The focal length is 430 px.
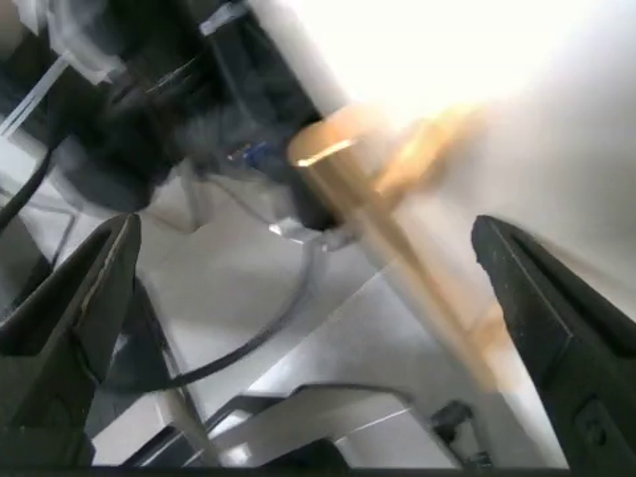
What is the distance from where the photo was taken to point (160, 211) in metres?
0.695

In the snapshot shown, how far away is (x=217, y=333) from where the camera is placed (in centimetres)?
88.4

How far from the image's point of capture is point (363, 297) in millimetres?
967

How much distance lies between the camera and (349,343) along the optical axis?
36.72 inches

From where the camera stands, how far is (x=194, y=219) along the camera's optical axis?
0.721m

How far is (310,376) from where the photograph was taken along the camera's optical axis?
3.098 feet

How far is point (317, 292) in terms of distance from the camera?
0.949m

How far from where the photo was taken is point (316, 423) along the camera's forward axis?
0.591m

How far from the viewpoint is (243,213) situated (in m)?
0.756

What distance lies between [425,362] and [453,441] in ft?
1.092

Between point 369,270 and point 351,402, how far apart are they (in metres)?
0.413

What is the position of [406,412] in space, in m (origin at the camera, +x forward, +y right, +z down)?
(0.538, 0.105, 0.212)

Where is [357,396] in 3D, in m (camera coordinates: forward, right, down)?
(0.585, 0.050, 0.211)

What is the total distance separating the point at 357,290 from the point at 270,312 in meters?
0.197

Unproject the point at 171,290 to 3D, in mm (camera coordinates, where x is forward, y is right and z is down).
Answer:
(786, -274, 97)
